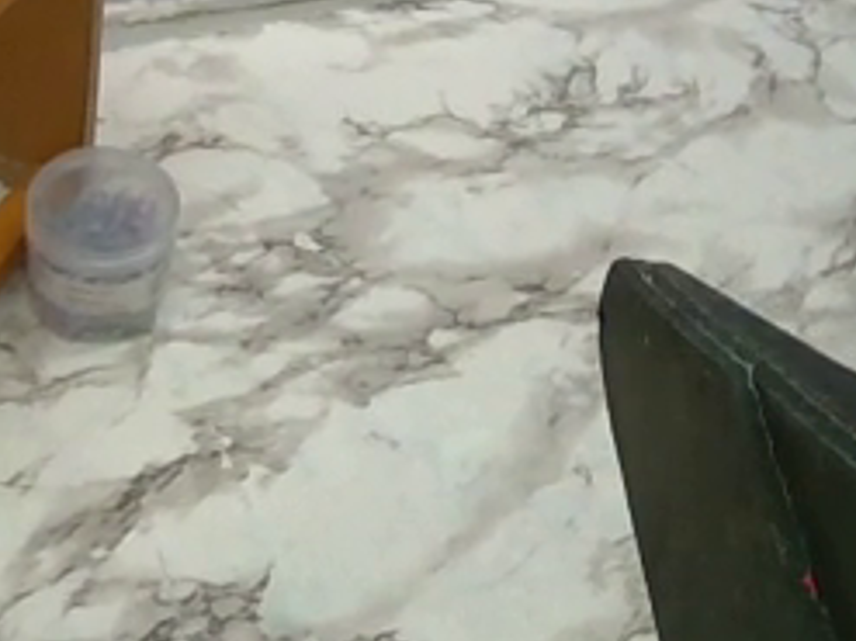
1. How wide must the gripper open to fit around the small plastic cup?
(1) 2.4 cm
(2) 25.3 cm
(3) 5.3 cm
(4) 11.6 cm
3
